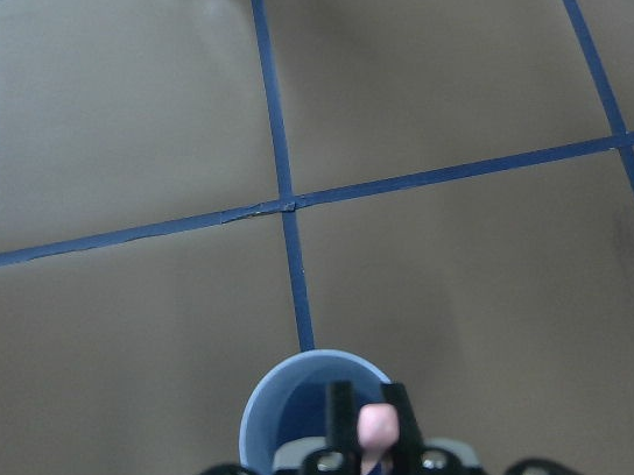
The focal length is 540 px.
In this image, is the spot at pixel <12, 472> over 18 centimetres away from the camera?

Yes.

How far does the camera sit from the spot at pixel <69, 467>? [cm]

Somewhere near 36.1 centimetres.

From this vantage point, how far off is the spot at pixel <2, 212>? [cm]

Somewhere near 41.7 centimetres.

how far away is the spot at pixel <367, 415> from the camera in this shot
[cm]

13.7 centimetres, roughly.

